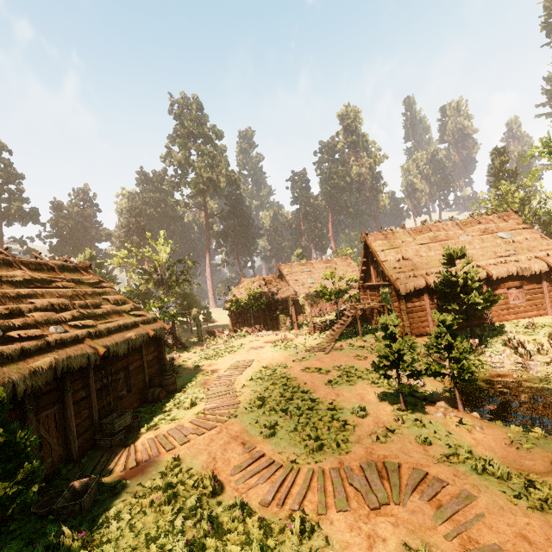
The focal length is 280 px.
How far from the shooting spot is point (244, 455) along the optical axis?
8.70 m

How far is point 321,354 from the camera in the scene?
18.0m

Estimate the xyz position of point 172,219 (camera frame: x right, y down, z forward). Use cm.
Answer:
(-2714, -1488, 7269)

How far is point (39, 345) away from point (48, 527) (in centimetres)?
486

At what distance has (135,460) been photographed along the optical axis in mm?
8766

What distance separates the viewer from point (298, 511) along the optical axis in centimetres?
647

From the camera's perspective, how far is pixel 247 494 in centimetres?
718

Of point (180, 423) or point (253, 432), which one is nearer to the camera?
point (253, 432)

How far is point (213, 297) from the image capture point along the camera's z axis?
68.2 m

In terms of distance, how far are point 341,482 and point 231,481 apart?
298cm

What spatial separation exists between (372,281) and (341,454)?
1811cm

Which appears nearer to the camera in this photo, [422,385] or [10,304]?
[10,304]

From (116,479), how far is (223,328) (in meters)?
34.8

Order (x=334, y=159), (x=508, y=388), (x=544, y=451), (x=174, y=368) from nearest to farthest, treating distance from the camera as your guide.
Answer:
(x=544, y=451)
(x=508, y=388)
(x=174, y=368)
(x=334, y=159)

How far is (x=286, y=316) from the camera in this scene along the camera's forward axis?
29.1 m

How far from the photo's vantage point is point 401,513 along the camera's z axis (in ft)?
19.8

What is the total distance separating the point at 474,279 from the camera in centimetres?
1545

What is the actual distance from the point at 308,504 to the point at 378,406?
5.54 metres

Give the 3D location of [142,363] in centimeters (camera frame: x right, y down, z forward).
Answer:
(-689, 452, 1427)

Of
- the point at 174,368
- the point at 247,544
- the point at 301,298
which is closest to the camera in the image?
the point at 247,544

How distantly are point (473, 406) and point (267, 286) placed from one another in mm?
24118

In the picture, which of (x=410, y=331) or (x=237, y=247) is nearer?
(x=410, y=331)

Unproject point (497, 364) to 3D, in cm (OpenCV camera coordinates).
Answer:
(1191, 476, 1486)
